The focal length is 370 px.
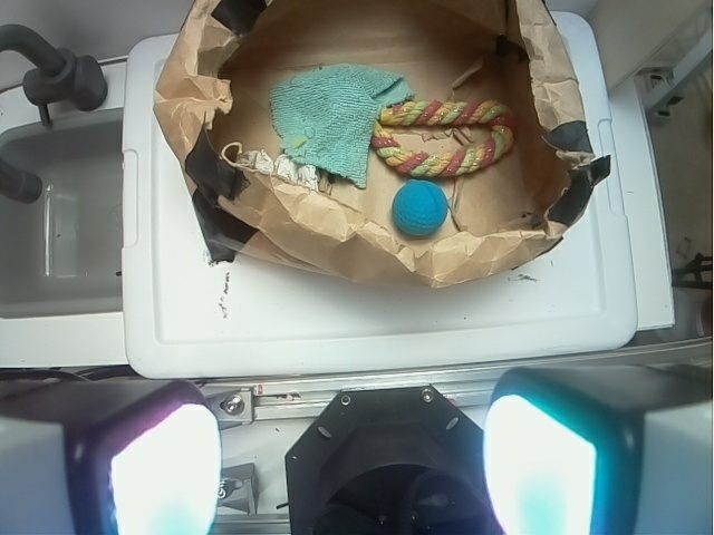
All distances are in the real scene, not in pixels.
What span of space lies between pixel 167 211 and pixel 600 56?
383 mm

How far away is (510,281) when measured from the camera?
282mm

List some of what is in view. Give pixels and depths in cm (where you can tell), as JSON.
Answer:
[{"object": "striped rope ring", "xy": [440, 139]}, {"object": "blue cloth", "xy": [328, 113], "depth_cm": 28.4}, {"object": "white lid", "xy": [369, 317], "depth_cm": 28.2}, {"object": "nest", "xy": [335, 229], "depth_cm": 18.6}, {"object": "white wrinkly rag", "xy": [273, 167]}, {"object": "clear tub", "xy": [55, 224]}]

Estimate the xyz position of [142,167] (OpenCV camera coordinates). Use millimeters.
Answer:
(-163, -87, 297)

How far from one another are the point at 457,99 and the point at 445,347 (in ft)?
0.647

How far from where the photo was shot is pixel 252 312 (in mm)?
285

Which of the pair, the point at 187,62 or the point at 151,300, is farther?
the point at 151,300

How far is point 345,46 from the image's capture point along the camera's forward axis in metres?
0.298

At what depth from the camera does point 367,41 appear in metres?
0.297

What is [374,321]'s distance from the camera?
28.2 centimetres

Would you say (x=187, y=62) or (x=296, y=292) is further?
(x=296, y=292)

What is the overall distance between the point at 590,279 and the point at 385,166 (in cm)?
18.5

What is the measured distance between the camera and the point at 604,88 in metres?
0.285

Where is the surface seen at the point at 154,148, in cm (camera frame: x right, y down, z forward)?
(-15.3, -10.3, 29.8)

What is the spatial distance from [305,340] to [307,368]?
0.021 m

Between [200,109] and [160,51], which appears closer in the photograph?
[200,109]

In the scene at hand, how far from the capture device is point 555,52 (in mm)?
191

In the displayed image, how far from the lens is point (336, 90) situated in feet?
0.938
